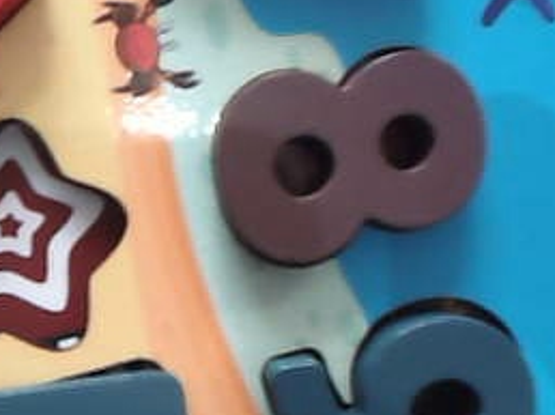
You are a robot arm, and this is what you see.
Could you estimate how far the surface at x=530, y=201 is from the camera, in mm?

It's roughly 159 mm from the lens.

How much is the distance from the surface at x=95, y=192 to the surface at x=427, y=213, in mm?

The distance is about 50 mm.

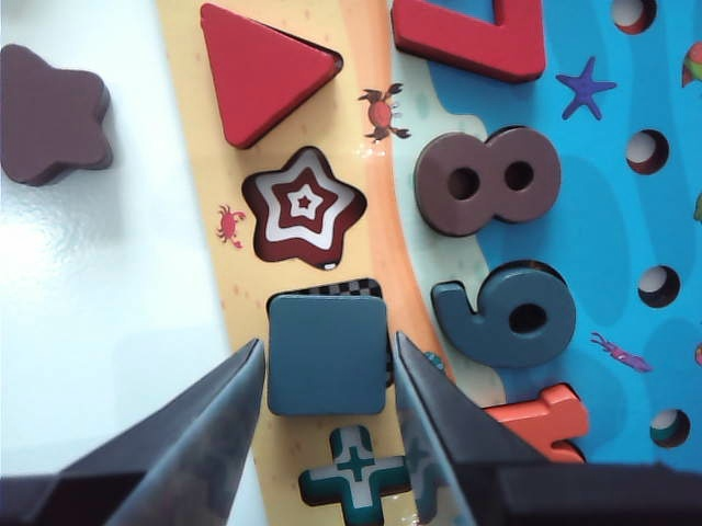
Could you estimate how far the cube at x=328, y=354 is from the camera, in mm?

It's roughly 116 mm from the lens.

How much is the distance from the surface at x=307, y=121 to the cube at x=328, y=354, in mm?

The distance is about 66 mm.

